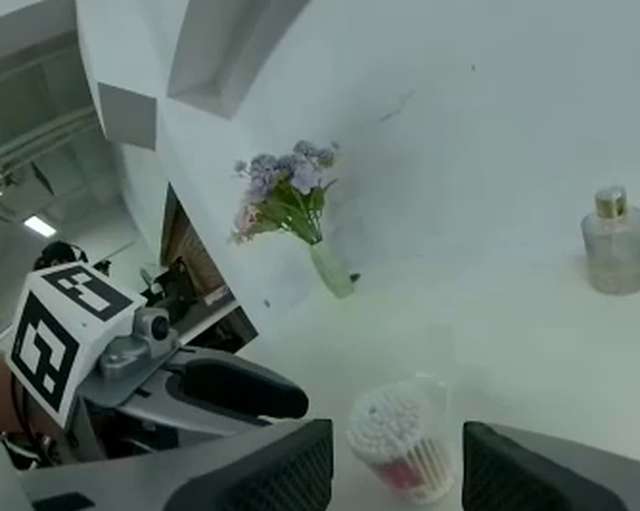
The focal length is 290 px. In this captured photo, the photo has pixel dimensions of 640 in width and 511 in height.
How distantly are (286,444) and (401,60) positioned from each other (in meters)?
0.525

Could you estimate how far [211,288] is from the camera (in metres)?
3.012

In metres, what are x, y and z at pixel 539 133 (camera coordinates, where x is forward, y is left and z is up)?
(0.304, -0.280, 0.175)

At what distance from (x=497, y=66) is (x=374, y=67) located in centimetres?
21.8

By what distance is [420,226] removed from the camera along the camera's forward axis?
54.6cm

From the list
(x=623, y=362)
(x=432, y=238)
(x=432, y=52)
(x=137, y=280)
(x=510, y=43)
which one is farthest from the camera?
(x=137, y=280)

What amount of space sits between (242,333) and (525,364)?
3080 mm

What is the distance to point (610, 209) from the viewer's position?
184 millimetres

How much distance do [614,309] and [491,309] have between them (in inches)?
5.47

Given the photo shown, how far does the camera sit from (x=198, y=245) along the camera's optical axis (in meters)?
2.476

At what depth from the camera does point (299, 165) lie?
0.494 meters

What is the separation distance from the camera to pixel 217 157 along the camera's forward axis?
916 millimetres

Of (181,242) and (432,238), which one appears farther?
(181,242)

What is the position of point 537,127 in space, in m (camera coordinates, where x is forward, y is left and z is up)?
(0.304, -0.277, 0.183)

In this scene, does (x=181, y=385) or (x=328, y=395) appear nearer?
(x=181, y=385)

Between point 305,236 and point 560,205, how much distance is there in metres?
0.448

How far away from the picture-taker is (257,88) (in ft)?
2.471

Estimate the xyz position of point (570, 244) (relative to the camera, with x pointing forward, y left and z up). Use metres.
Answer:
(0.314, -0.348, 0.025)

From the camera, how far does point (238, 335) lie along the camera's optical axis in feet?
10.534

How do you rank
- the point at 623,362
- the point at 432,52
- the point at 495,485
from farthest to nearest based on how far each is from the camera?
the point at 432,52, the point at 623,362, the point at 495,485

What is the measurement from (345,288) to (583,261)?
433mm

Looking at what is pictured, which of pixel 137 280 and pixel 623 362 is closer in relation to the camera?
pixel 623 362

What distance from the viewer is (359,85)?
19.94 inches
